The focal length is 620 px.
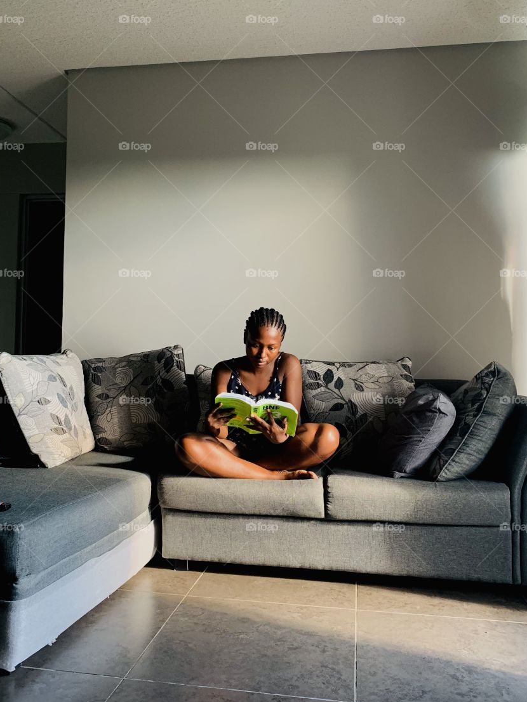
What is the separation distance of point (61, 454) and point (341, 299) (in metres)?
1.68

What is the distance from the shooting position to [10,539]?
1582mm

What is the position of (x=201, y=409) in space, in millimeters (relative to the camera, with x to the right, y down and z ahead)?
(-309, 293, 3088)

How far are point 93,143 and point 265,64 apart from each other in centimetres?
111

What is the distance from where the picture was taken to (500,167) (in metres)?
3.31

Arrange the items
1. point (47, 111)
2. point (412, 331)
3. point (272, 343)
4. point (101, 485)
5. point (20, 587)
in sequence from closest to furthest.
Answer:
point (20, 587) < point (101, 485) < point (272, 343) < point (412, 331) < point (47, 111)

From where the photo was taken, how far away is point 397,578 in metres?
2.53

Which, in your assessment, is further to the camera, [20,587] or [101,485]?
[101,485]

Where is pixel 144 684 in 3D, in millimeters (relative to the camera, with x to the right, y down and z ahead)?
(-310, 869, 1595)

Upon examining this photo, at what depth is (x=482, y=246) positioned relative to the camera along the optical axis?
3.31 metres

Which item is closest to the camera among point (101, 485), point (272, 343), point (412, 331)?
point (101, 485)

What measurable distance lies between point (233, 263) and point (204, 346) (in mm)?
498

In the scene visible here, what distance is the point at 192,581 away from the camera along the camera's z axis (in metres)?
2.45

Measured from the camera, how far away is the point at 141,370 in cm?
315

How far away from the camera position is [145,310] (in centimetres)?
362

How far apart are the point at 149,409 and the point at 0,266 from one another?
8.70 feet

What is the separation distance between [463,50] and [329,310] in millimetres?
1561

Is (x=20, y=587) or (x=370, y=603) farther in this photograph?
(x=370, y=603)

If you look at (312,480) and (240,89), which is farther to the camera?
(240,89)

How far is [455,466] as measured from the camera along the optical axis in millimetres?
2404

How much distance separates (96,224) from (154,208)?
370 mm

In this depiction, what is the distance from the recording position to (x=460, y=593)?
7.84ft

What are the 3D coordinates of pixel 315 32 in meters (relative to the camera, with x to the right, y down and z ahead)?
(0.27, -1.67, 3.29)
